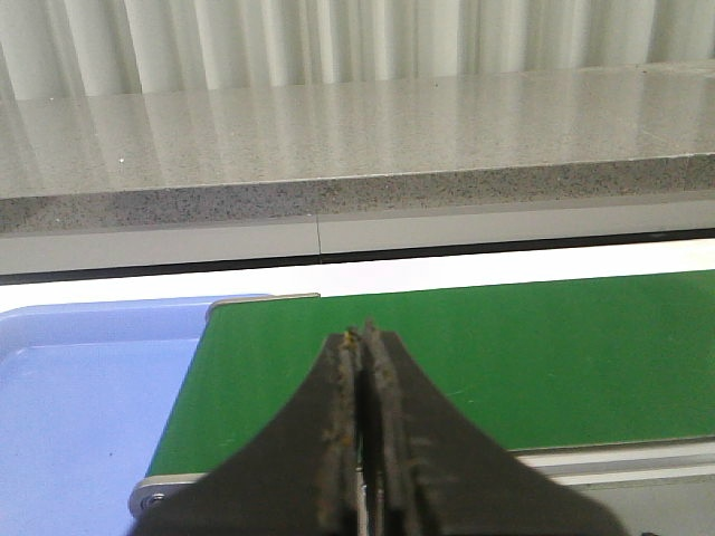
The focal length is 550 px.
**Question:** More than 0.18 m between the camera and the green belt near (502, 345)? True or false?
**Answer:** True.

**Question:** How far off is the blue tray near (78, 391) from the green belt near (502, 345)?
**Answer:** 0.31 m.

**Question:** Give the depth of the blue tray near (78, 391) relative to the camera.
**Answer:** 0.41 m.

